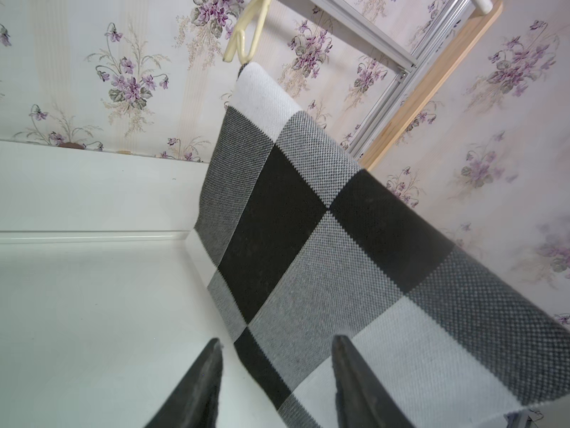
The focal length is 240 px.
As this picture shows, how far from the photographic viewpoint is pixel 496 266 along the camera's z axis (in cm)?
58.5

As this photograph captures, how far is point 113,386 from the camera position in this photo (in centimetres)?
25.1

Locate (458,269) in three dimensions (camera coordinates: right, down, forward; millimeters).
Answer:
(98, 29, 138)

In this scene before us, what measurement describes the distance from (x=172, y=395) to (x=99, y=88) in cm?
52.9

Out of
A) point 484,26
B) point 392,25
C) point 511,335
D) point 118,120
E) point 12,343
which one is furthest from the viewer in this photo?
point 392,25

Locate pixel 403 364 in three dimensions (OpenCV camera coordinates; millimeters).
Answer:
(76, 91, 157)

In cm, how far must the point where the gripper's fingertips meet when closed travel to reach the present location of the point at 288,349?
14.3

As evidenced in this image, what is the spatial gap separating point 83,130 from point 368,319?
56.5cm

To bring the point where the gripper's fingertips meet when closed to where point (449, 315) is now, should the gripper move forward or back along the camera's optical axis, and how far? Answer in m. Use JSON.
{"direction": "forward", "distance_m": 0.045}

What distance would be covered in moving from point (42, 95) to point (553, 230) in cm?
100.1

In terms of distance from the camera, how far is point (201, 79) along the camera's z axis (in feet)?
1.600

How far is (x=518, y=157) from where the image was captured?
0.553 meters

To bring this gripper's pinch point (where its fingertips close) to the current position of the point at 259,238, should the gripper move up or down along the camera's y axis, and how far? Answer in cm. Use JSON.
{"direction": "up", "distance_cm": 2.7}

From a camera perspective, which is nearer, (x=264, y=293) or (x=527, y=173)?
(x=264, y=293)

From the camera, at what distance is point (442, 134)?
661 millimetres

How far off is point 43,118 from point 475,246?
0.952 meters

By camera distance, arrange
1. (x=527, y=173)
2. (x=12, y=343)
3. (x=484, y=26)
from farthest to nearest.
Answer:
1. (x=527, y=173)
2. (x=484, y=26)
3. (x=12, y=343)

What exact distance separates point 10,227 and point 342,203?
1.378 feet

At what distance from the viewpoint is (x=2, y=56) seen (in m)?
0.340

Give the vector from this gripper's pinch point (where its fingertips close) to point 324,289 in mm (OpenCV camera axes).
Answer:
(33, 6, 95)

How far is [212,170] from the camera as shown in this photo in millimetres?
265

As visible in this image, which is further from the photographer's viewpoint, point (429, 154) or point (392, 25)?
point (429, 154)

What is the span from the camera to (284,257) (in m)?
0.214

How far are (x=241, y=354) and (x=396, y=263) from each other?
0.669 ft

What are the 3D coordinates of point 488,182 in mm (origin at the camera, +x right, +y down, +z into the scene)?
(495, -71, 593)

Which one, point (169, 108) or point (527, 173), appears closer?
point (169, 108)

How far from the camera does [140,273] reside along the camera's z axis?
0.342m
